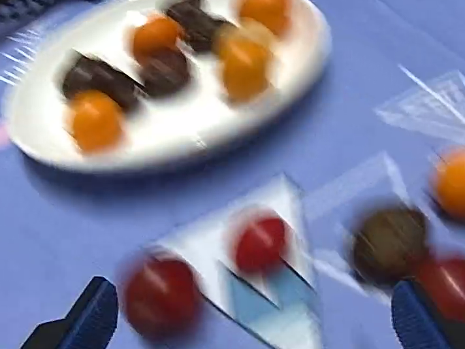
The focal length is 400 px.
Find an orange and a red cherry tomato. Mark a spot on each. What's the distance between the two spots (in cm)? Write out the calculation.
Orange: pixel (94, 117), depth ~ 23.8 cm
Red cherry tomato: pixel (260, 244), depth ~ 17.9 cm
Offset in the image plane ~ 12.4 cm
Depth offset = 23.8 - 17.9 = 5.9 cm
Total distance = sqrt(offset in the image plane**2 + depth offset**2) = sqrt(12.4**2 + 5.9**2) = 13.7 cm
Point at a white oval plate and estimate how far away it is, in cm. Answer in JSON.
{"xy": [43, 117], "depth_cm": 28.0}
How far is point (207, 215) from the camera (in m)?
0.22
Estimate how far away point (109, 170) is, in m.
0.22
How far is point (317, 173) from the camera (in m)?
0.23
